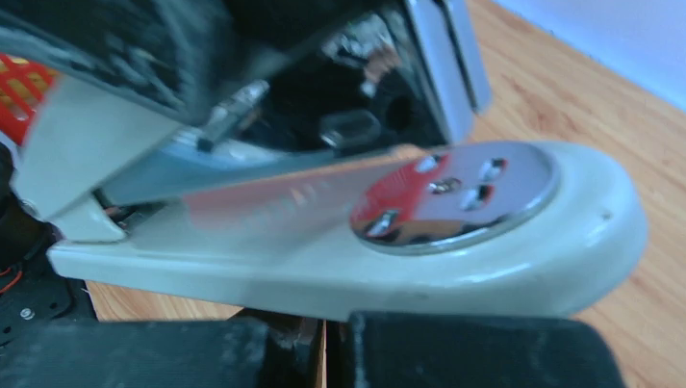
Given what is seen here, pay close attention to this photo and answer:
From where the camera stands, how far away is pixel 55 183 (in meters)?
0.10

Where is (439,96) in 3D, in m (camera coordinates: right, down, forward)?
(0.014, -0.015, 0.063)

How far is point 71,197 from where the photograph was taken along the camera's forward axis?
106mm

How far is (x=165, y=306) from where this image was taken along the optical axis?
0.38m

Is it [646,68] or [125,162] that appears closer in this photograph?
[125,162]

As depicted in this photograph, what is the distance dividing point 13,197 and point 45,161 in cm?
34.2

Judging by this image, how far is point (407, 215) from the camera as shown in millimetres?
73

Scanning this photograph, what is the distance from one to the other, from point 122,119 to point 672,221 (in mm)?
534

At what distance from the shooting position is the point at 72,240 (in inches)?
4.72

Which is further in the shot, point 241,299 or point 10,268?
point 10,268

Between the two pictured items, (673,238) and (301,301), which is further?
(673,238)

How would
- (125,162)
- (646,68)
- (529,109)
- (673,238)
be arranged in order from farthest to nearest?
1. (646,68)
2. (529,109)
3. (673,238)
4. (125,162)

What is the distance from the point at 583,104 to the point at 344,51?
1.930ft

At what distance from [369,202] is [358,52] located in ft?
0.10

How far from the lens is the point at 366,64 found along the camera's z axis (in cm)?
6.4

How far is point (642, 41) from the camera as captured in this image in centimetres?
57.5

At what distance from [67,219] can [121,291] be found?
0.32 metres

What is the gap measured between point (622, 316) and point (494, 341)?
1.434 feet

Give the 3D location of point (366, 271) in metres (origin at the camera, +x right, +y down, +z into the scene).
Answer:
(0.004, 0.012, 0.067)

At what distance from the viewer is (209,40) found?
4.2cm

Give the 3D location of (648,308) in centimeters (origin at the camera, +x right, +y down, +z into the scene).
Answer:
(28.1, 10.6, 38.7)

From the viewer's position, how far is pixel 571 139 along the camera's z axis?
51.5 cm

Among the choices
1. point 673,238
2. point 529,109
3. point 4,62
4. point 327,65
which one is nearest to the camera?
point 327,65
